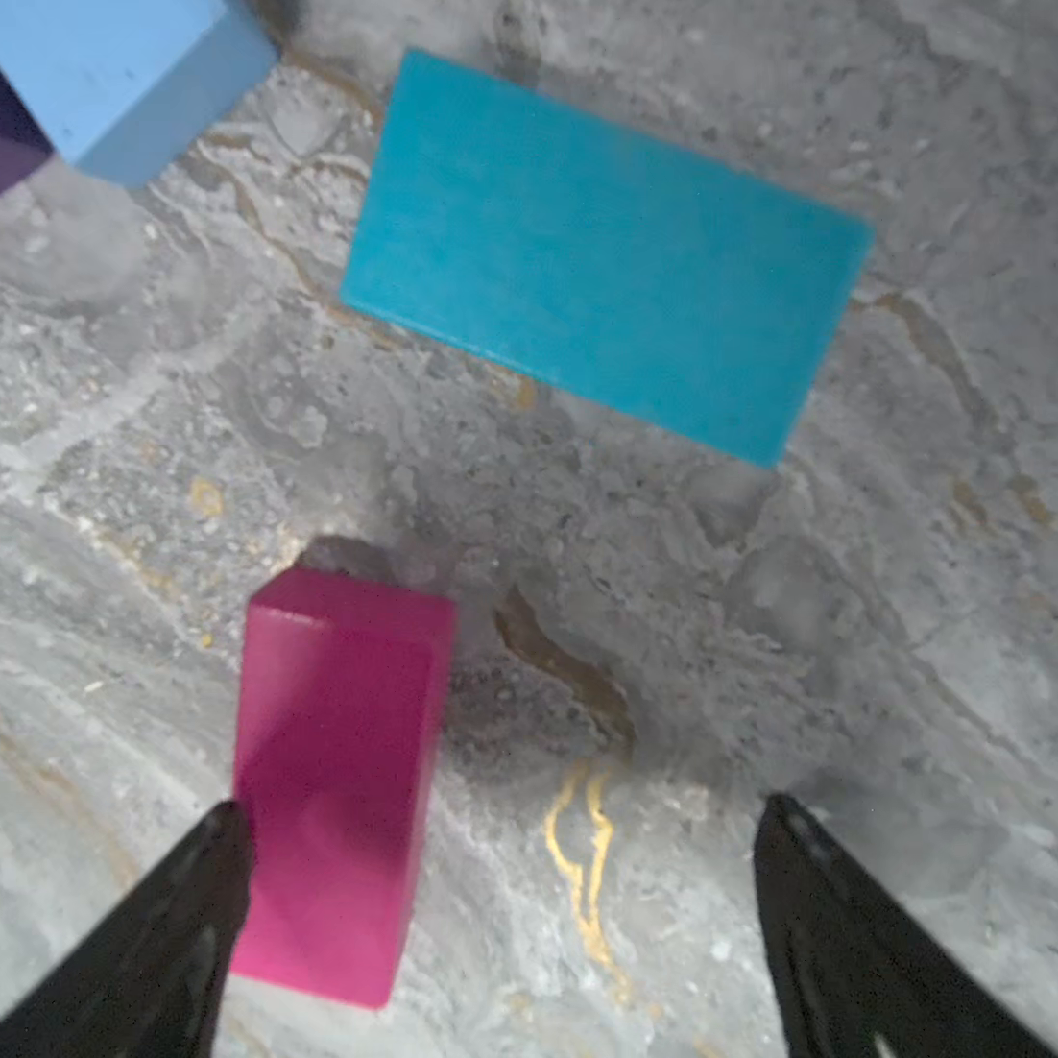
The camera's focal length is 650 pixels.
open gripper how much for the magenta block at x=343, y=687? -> 2.7 centimeters
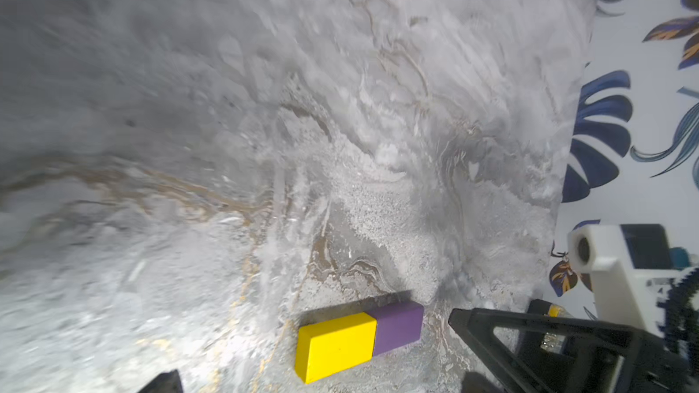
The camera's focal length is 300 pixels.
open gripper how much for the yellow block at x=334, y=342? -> 3.4 centimeters
